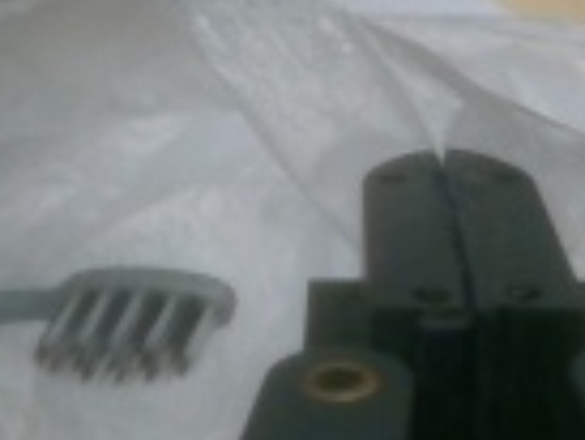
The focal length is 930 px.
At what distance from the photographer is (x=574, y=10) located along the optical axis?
0.47m

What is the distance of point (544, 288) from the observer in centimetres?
8.2

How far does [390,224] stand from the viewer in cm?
9.7

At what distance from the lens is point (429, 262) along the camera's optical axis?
0.290 ft

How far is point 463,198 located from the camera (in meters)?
0.10

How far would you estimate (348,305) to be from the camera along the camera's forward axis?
0.09 metres

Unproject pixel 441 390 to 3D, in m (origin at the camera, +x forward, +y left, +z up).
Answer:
(0.081, -0.013, -0.015)

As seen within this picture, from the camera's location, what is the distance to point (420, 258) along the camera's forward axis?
0.09 meters

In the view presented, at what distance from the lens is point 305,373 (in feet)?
0.24

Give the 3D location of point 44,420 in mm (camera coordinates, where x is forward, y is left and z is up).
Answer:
(265, 68, -55)

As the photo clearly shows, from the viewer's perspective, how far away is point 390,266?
0.290 feet
